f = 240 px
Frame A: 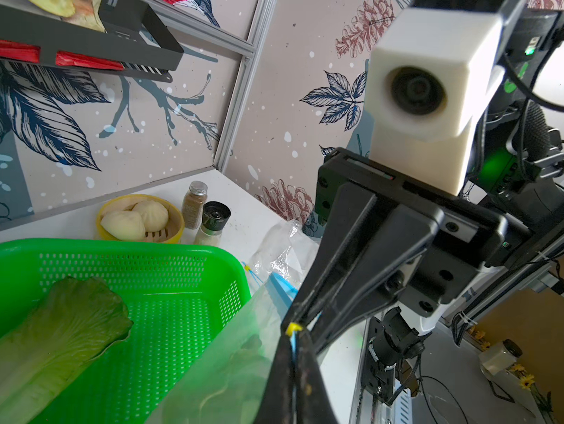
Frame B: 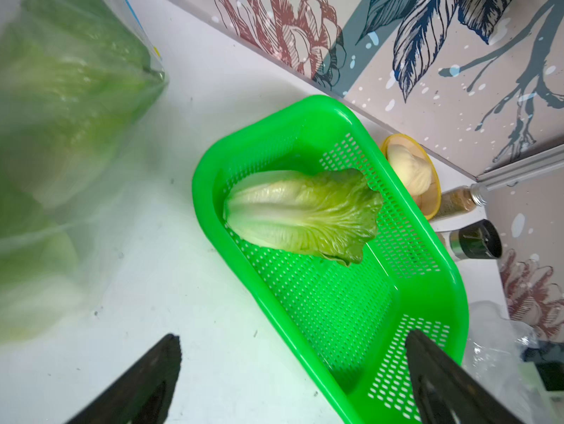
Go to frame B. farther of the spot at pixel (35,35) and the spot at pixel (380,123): the spot at pixel (380,123)
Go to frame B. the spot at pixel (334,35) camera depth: 44 cm
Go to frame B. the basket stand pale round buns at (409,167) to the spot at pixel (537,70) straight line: 38 cm
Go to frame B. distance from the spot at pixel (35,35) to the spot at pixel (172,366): 22 cm
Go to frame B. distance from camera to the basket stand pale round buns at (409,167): 39 cm
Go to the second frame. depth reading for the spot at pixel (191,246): 28 cm
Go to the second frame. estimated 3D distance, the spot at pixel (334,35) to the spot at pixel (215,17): 22 cm
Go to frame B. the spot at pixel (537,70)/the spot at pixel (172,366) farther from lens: the spot at pixel (537,70)
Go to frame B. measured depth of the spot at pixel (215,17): 42 cm
